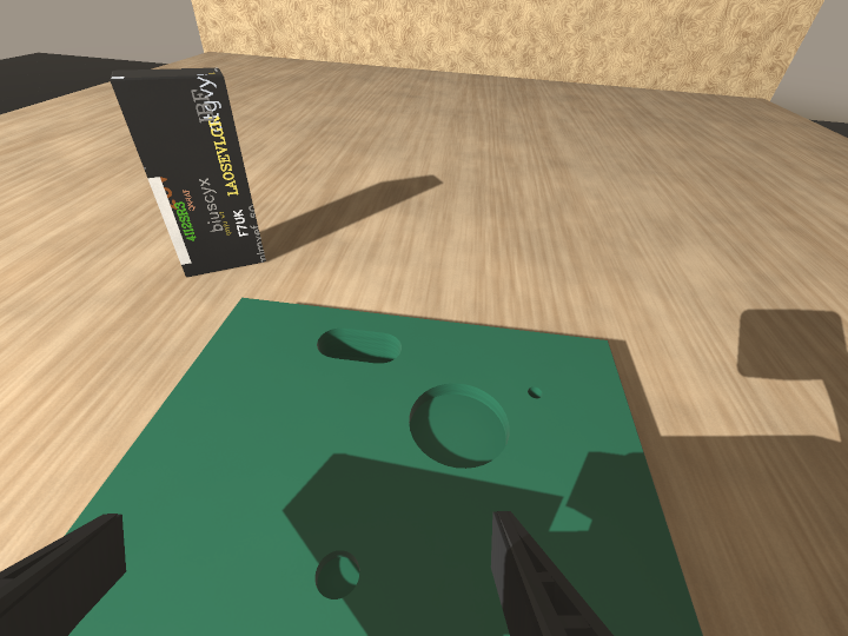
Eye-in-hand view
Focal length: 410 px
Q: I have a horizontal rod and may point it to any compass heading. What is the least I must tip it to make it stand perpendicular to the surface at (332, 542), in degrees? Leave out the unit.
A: 90
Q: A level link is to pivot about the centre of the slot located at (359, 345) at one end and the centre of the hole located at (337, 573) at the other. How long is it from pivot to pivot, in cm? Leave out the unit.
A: 9.4
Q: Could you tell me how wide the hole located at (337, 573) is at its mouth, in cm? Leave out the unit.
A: 1.3
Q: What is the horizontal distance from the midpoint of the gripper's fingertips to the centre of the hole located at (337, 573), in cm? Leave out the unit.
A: 0.5
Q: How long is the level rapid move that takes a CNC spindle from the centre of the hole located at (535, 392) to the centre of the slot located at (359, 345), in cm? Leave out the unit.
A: 8.1
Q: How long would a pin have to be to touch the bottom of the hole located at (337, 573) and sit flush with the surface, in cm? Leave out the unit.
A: 0.5
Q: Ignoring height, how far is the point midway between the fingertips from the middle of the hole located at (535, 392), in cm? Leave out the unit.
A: 10.5
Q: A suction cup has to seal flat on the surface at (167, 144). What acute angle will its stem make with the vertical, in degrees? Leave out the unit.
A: 90
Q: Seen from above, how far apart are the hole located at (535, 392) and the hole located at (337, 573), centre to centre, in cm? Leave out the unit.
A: 10.0
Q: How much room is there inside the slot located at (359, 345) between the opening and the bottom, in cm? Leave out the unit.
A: 1.9
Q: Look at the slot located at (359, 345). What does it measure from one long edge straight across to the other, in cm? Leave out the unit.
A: 2.0
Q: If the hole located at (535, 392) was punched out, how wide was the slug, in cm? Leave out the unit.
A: 0.6
